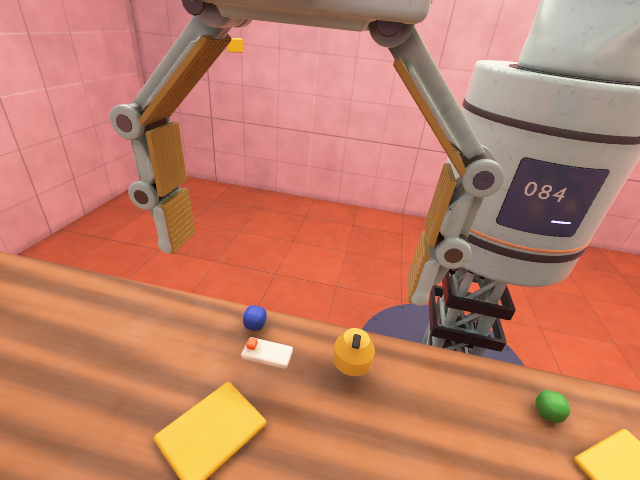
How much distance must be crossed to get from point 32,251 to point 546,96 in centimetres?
204.5

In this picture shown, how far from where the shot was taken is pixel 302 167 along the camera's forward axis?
2.282 meters

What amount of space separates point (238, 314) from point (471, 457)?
308mm

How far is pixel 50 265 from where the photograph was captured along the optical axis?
51.6 centimetres

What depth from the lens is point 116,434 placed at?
0.326 m

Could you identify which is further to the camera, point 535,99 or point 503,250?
point 503,250

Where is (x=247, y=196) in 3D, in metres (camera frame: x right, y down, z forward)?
(-0.484, -0.290, 2.316)

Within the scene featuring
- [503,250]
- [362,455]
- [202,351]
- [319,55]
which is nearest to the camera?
[362,455]

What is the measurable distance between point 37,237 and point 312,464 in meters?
1.952

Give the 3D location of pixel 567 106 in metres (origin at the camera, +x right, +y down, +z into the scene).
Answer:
(0.341, -0.184, 0.478)

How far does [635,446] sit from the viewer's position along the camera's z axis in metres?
0.352

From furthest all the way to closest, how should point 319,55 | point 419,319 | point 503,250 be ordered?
1. point 319,55
2. point 419,319
3. point 503,250

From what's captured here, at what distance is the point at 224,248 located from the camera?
179.4cm

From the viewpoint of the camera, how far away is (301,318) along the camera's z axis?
1.549 ft

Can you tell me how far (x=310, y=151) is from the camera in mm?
2215

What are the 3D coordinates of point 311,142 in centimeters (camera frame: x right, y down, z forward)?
(-5.3, -61.3, 218.3)

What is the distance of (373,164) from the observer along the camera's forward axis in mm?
2173

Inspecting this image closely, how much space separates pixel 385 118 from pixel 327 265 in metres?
0.942

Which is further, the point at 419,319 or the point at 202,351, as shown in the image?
the point at 419,319

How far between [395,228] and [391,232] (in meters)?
0.062

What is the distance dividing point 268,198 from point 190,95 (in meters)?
0.801

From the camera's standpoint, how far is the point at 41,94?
5.188 feet

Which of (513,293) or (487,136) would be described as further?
(513,293)
